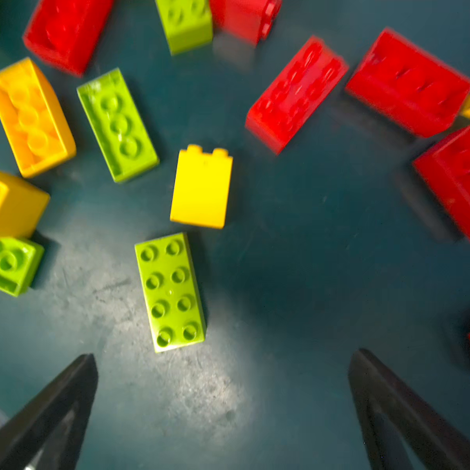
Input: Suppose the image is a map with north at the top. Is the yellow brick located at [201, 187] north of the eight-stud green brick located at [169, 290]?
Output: yes
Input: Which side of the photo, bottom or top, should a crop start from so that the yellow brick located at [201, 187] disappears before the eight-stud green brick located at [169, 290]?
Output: top
